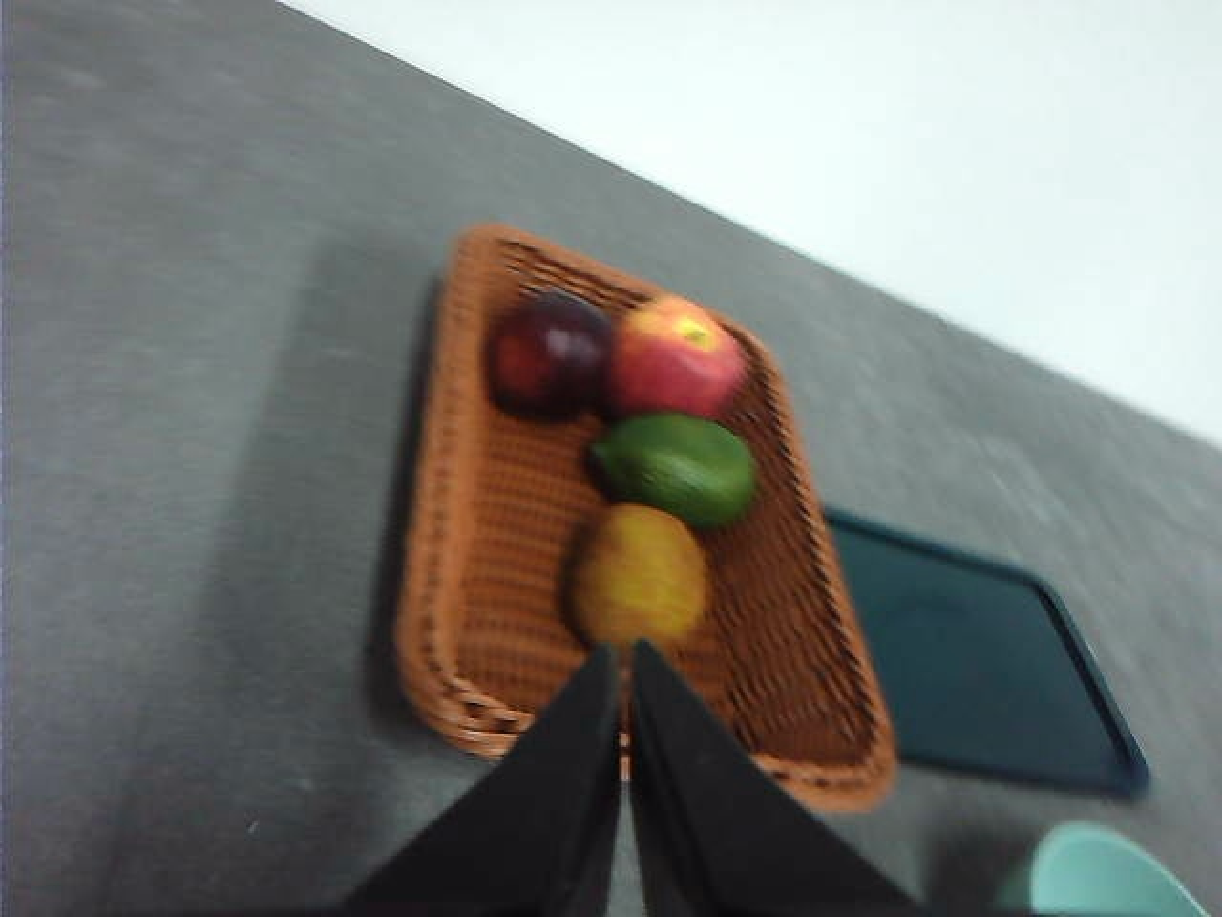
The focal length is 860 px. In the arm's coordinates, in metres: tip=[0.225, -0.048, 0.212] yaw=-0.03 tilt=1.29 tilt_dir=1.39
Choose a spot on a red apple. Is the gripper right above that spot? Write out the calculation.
Red apple: at (673, 356)
Going straight down, the gripper lands: below the picture
Offset right in the picture: about 0.076 m
Offset up in the picture: about 0.287 m
Picture right, in the arm's axes = (cos(yaw), sin(yaw)) = (cos(-0.03), sin(-0.03)) = (1.000, -0.030)
Picture up, in the arm's axes = (-sin(yaw), cos(yaw)) = (0.030, 1.000)
Move = offset right * picture right + offset up * picture up = 0.076 * (1.000, -0.030) + 0.287 * (0.030, 1.000) = (0.085, 0.285) m
Target = tip + move = (0.225, -0.048) + (0.085, 0.285) = (0.310, 0.237) m
Distance to move = sqrt(0.085^2 + 0.285^2) = 0.297 m
Lined up (within 0.02 m)? 0.297 >= 0.02, so no
